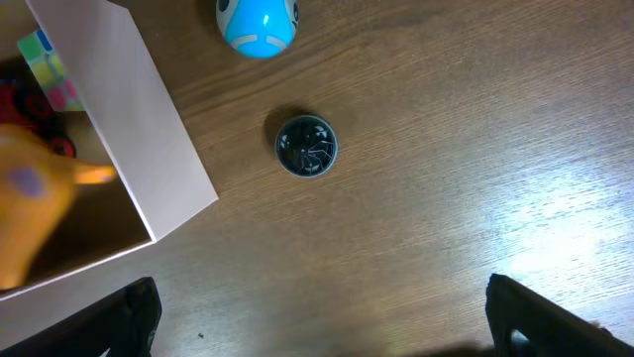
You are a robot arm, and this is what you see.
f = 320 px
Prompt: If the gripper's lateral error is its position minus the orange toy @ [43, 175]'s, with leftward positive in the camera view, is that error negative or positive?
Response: negative

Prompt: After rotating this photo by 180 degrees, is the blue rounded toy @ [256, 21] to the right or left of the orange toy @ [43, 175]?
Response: left

